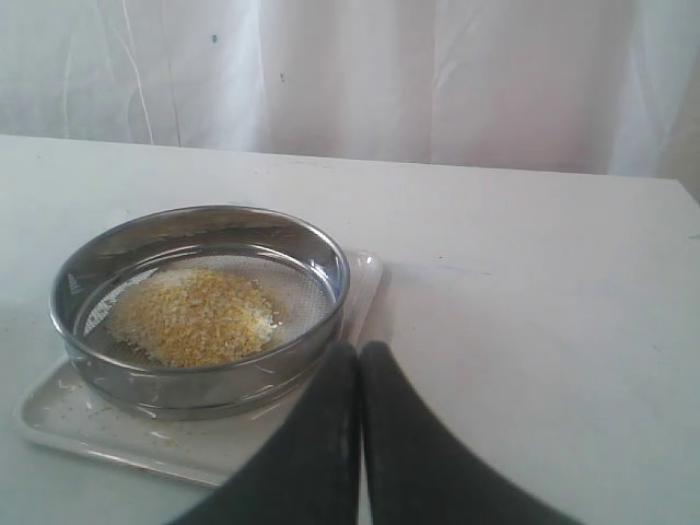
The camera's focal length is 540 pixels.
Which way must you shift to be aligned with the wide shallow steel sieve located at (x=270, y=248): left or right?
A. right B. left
B

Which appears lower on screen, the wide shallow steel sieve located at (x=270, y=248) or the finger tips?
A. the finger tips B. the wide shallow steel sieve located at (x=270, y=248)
A

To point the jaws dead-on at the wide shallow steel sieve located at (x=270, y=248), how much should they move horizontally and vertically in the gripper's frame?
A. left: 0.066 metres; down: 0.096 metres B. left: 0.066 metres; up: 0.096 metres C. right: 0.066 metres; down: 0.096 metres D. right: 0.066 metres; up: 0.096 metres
A

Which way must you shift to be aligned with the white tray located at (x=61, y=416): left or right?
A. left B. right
A

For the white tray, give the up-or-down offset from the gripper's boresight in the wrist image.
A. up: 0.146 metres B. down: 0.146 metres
B

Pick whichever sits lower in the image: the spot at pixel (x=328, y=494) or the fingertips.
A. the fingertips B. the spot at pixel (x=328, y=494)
B

